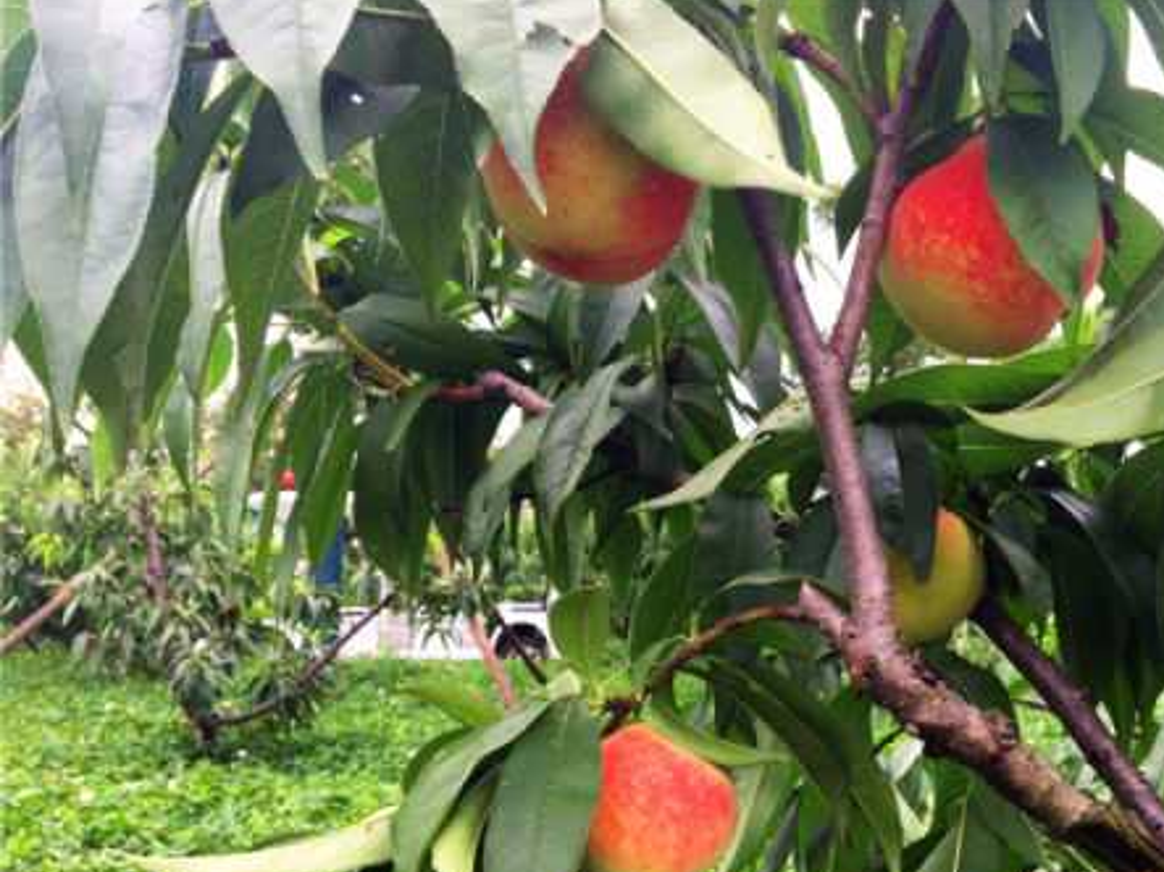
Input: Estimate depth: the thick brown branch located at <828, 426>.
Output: 76.6 cm
